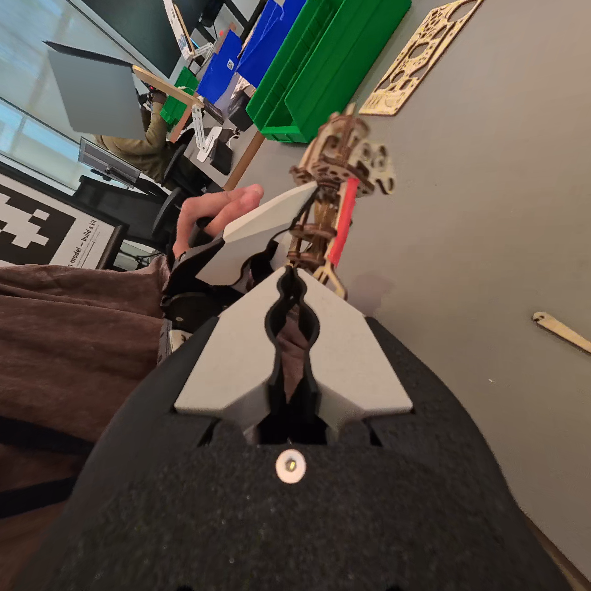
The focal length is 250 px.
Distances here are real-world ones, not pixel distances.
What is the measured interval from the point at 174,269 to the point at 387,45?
1.808ft

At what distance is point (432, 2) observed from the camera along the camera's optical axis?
0.387 meters

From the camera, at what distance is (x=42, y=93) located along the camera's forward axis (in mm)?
3478

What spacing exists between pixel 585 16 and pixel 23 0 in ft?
18.694

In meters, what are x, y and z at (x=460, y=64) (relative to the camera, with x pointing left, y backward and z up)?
(-0.204, -0.306, 0.286)

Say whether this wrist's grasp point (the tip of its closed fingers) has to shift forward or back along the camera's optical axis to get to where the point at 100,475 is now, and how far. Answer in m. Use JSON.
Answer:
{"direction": "back", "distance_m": 0.100}

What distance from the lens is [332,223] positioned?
0.485ft

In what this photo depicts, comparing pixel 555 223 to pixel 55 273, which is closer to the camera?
pixel 555 223

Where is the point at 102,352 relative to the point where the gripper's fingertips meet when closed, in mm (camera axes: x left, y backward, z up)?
(194, -98, -73)

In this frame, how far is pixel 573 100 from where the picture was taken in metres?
0.209

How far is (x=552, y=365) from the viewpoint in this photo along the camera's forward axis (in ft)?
0.538

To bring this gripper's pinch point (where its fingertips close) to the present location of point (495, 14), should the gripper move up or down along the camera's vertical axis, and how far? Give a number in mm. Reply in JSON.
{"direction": "up", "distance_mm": 320}

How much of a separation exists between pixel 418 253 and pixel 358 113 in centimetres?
31.2

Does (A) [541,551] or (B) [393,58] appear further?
(B) [393,58]

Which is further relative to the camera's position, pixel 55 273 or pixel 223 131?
pixel 223 131

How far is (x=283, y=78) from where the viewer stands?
0.549m

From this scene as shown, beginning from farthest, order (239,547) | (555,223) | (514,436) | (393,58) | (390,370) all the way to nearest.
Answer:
(393,58) > (555,223) > (514,436) > (390,370) > (239,547)

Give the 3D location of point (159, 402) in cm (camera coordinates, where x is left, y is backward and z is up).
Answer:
(3.6, -6.6, -2.8)

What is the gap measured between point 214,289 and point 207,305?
1.4 cm

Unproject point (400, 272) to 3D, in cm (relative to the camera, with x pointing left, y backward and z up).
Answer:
(-11.3, -26.5, 2.4)

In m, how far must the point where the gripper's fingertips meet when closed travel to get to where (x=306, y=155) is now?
0.068

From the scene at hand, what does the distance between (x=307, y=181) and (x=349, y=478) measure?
145 mm

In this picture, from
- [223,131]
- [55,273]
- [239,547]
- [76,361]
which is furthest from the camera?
[223,131]

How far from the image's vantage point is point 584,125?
19.7cm

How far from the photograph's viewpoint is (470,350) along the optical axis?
0.199m

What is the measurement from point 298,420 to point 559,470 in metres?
0.193

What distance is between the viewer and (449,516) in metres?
0.043
